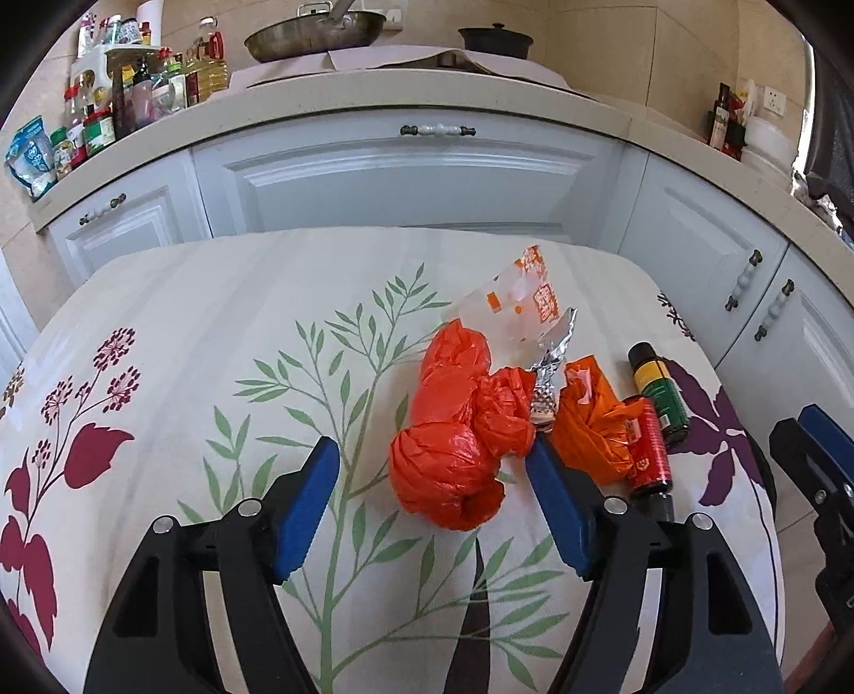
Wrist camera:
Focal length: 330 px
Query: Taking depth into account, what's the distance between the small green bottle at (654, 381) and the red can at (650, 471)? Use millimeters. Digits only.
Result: 63
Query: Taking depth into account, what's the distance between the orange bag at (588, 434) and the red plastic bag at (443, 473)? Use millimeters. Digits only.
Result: 65
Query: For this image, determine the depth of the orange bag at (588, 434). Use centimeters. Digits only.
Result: 12.4
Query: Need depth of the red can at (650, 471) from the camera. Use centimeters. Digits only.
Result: 12.1
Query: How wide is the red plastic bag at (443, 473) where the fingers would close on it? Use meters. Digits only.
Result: 0.038
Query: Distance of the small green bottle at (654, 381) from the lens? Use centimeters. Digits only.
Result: 16.1
